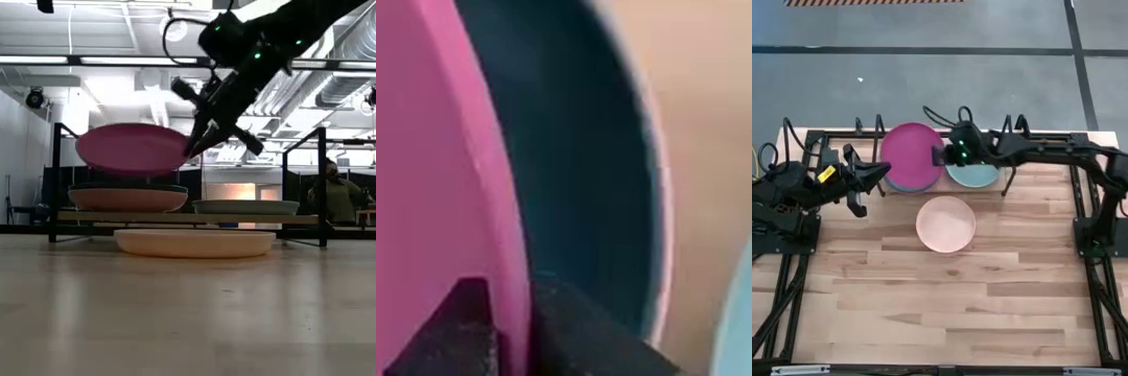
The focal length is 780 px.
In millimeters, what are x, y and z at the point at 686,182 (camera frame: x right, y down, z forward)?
(30, -1, 204)

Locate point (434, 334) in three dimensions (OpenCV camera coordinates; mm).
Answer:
(-14, 16, 84)

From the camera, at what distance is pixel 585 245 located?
20.0cm

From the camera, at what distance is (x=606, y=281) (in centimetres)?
19.4

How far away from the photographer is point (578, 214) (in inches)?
8.02

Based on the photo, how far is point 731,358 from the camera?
17.2cm

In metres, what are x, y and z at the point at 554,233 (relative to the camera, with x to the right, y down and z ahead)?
(-0.003, 0.012, 0.207)

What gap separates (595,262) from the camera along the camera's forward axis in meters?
0.198

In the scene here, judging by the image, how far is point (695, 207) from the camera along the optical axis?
0.663ft

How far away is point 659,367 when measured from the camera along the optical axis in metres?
0.079

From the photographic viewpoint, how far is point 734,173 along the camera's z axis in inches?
7.91

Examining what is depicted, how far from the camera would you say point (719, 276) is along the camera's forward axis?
0.195 m

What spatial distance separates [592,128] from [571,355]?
0.127 meters
